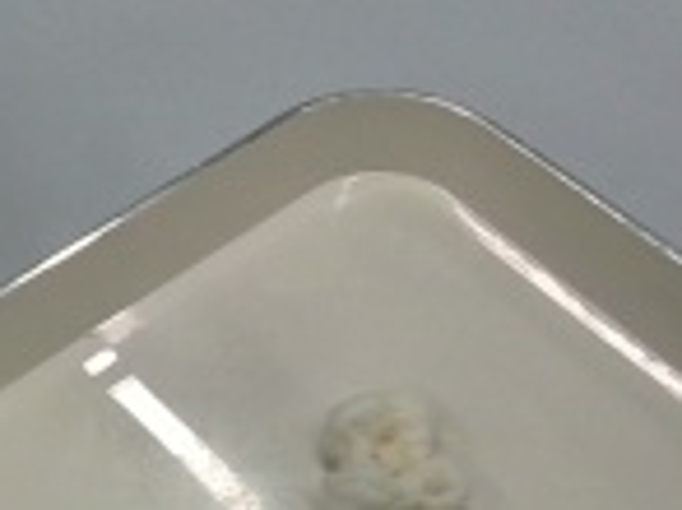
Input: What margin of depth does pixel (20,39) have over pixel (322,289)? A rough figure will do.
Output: approximately 58 mm
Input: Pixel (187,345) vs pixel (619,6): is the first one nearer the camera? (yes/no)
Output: yes
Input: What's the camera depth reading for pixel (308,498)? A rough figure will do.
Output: approximately 179 mm
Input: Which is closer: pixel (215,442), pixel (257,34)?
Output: pixel (215,442)
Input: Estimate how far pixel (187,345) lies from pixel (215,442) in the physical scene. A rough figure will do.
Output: approximately 24 mm
